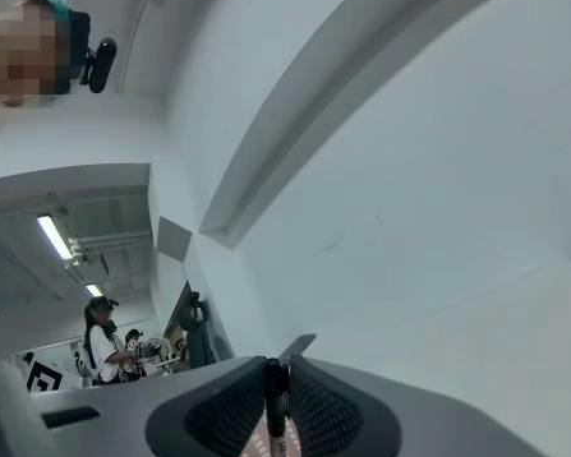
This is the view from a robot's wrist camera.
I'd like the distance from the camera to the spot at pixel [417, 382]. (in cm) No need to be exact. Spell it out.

thirty-nine centimetres

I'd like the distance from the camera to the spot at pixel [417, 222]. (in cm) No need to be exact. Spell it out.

forty-two centimetres

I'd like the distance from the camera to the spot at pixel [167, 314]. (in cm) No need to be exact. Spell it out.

two hundred seventy-two centimetres

